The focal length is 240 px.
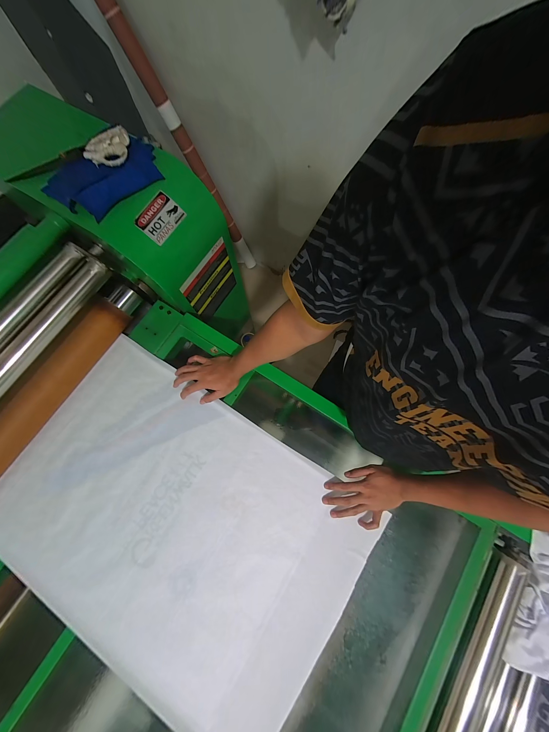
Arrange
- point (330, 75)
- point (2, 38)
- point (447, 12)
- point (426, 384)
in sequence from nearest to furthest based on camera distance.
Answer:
point (426, 384) → point (447, 12) → point (330, 75) → point (2, 38)

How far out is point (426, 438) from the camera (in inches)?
12.75

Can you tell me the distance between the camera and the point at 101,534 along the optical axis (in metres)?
0.581

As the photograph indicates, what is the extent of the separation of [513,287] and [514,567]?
30.19 inches

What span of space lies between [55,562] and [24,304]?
2.023 feet

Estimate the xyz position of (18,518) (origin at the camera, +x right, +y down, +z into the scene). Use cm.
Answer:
(-64.1, 38.2, 59.0)

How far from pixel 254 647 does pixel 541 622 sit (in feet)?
2.306

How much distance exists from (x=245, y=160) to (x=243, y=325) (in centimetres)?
72.9

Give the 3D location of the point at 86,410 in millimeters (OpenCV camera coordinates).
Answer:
(-516, 122, 646)

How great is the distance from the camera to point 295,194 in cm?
105.6

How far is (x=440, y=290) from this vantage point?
0.179 meters

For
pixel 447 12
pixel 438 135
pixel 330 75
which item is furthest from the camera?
pixel 330 75

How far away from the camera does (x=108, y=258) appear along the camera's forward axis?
1.939ft

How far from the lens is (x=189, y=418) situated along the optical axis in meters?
0.641

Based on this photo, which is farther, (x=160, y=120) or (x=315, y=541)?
(x=160, y=120)

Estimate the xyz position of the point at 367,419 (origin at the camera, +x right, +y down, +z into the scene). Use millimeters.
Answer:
(156, 90, 397)

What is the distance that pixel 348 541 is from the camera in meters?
0.570

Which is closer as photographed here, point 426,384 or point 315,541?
point 426,384

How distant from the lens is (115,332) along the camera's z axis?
663 millimetres

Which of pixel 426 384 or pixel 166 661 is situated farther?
pixel 166 661

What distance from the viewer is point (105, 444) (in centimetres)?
62.8

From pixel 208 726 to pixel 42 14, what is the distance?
6.263 feet

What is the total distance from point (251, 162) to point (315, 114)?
42.9cm
